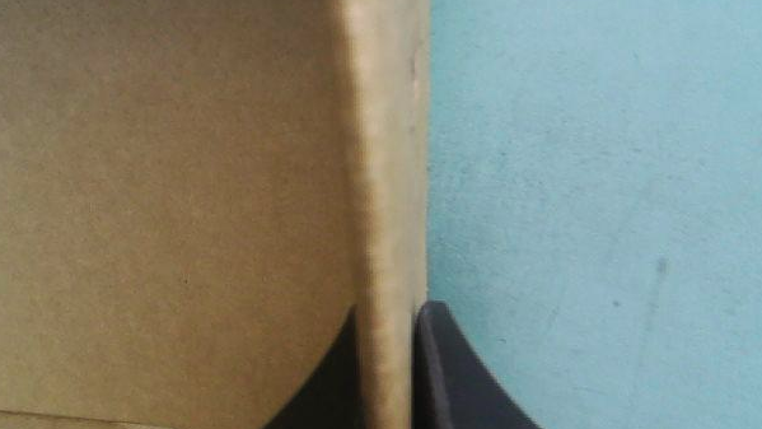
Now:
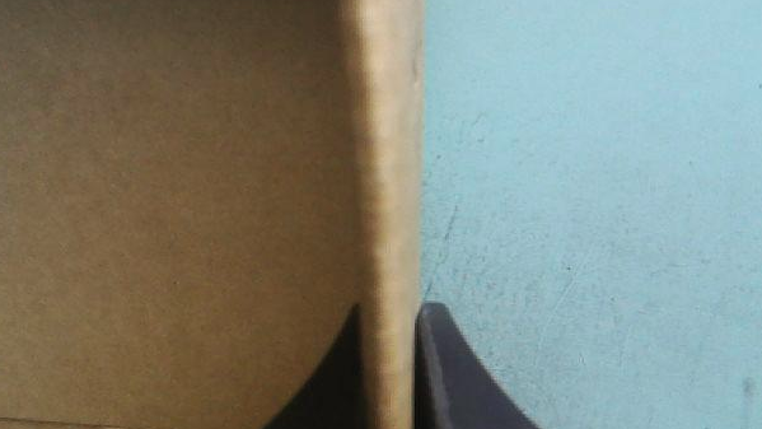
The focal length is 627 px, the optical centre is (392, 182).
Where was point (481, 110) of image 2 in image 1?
[433, 7]
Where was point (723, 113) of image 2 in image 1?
[676, 6]
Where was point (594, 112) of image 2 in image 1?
[545, 7]
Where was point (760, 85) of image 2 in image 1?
out of view
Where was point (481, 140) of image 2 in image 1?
[431, 37]
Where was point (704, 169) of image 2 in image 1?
[648, 62]
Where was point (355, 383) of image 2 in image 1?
on the gripper
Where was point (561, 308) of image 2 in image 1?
[491, 193]
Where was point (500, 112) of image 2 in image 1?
[452, 9]
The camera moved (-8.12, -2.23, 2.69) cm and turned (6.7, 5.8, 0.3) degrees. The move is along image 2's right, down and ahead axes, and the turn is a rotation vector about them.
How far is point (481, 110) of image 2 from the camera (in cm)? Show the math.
Same point in image 1: (433, 7)
Lens distortion: small
Corrected for the turn = (433, 7) rotated by (-6.7, -5.8, -0.3) degrees = (368, 84)
Shift in x = 368 - 481 = -113 px
Pixels from centre = 368 - 392 = -24 px
Depth = (focal length · move right - pixels from centre · move ahead) / shift = (627 · (-8.12) - (-24) · 2.69) / (-113) = (-5091.24 - (-64.56)) / (-113) = -5026.68 / (-113) = 44.5 cm
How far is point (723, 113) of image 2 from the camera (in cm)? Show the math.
Same point in image 1: (676, 6)
Lens distortion: small
Corrected for the turn = (676, 6) rotated by (-6.7, -5.8, -0.3) degrees = (596, 87)
Shift in x = 596 - 723 = -127 px
Pixels from centre = 596 - 392 = 204 px
Depth = (focal length · move right - pixels from centre · move ahead) / shift = (627 · (-8.12) - 204 · 2.69) / (-127) = (-5091.24 - 548.76) / (-127) = -5640 / (-127) = 44.4 cm
